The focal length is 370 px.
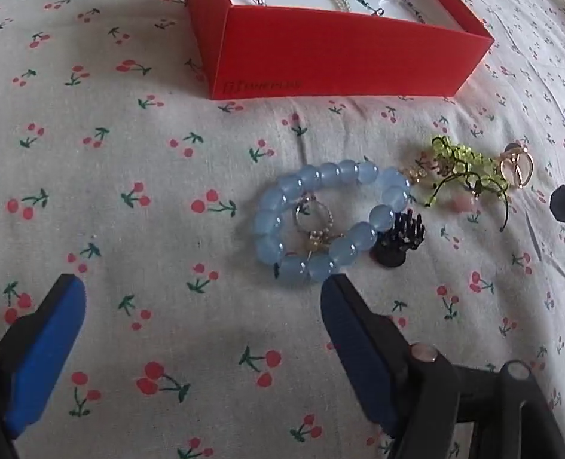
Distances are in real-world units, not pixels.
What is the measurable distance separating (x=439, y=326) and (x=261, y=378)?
0.08m

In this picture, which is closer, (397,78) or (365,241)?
(365,241)

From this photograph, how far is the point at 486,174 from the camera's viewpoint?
0.21 m

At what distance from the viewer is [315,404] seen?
128 mm

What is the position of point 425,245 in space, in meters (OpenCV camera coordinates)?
(0.072, 0.009, 0.174)

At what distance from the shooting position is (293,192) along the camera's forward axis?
0.16 meters

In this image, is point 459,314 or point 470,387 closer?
point 470,387

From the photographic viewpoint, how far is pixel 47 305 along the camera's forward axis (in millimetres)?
81

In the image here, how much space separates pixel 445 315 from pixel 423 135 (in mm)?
103

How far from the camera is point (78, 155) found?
0.456ft

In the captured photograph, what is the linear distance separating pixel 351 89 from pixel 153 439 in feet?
0.63

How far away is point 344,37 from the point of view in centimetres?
15.6

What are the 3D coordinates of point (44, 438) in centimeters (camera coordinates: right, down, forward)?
(-7.9, 8.0, 9.7)

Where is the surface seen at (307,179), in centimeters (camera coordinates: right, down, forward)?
(1.1, -2.2, 16.7)

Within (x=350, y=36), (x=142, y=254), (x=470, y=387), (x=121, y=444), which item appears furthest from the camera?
(x=350, y=36)

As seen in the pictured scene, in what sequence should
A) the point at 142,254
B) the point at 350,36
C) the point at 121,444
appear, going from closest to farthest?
1. the point at 121,444
2. the point at 142,254
3. the point at 350,36

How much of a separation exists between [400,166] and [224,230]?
10.3 cm

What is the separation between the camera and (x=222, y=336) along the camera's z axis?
13.1cm

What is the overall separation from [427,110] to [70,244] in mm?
210

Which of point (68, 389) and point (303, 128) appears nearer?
point (68, 389)

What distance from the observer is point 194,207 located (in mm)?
148

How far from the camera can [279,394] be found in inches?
4.98

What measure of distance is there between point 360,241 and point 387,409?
3.45 inches
